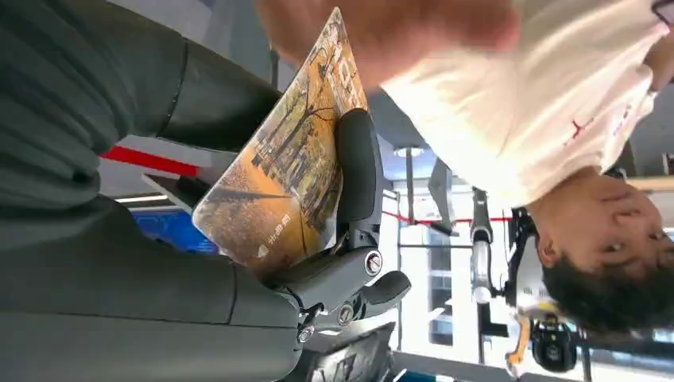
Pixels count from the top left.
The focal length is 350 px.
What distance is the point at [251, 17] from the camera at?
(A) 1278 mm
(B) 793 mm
(A) 1278 mm
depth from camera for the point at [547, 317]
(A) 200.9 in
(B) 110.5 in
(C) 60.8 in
(C) 60.8 in
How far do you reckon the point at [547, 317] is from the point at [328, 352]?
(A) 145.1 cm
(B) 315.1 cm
(A) 145.1 cm
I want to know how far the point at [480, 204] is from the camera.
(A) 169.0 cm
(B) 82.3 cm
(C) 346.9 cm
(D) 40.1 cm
(A) 169.0 cm
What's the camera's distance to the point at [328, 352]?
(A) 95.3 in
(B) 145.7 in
(A) 95.3 in
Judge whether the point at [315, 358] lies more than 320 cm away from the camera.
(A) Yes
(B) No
(B) No
